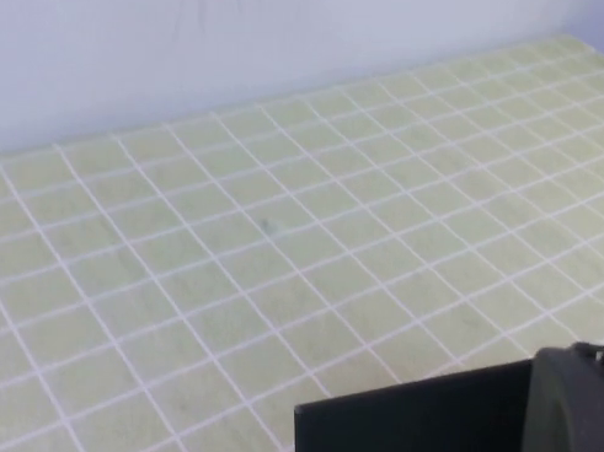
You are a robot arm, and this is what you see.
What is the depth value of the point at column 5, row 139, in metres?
About 0.591 metres.
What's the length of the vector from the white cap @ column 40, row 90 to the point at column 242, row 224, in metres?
White cap not found.
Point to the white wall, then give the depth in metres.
column 228, row 30, 0.655 metres
